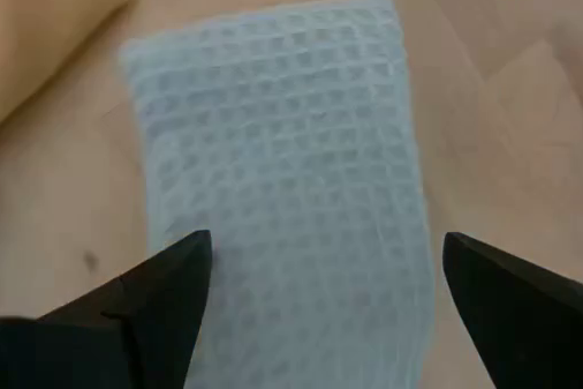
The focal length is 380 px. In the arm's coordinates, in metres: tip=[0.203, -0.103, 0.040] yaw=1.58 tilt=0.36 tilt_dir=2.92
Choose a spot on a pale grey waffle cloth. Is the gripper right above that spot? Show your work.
Pale grey waffle cloth: pixel (282, 193)
Where the gripper would land: (316, 232)
Error right in the picture: about -0.013 m
Error up in the picture: about 0.015 m
Picture right, in the arm's axes = (cos(yaw), sin(yaw)) = (cos(1.58), sin(1.58)) = (-0.009, 1.000)
Picture up, in the arm's axes = (-sin(yaw), cos(yaw)) = (-1.000, -0.009)
Move = error right * picture right + error up * picture up = -0.013 * (-0.009, 1.000) + 0.015 * (-1.000, -0.009) = (-0.015, -0.013) m
Target = tip + move = (0.203, -0.103) + (-0.015, -0.013) = (0.188, -0.116) m
Distance to move = sqrt((-0.015)^2 + (-0.013)^2) = 0.01985 m
Lined up (within 0.02 m)? 0.01985 < 0.02, so yes
